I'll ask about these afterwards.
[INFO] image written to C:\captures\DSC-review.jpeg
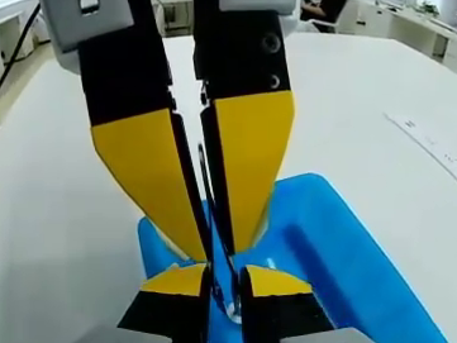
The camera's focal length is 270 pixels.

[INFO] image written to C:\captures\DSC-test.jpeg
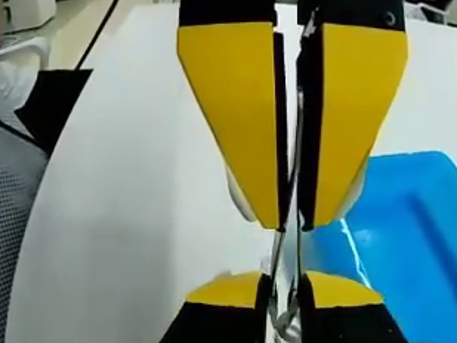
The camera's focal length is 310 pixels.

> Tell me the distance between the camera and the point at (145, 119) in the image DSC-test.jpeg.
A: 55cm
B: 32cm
B
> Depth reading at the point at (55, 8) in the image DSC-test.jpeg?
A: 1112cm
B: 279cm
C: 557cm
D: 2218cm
B
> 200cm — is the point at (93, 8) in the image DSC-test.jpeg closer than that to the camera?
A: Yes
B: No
B
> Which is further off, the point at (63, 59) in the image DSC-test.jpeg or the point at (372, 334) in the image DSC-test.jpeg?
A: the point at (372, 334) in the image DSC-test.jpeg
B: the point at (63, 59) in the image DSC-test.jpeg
B
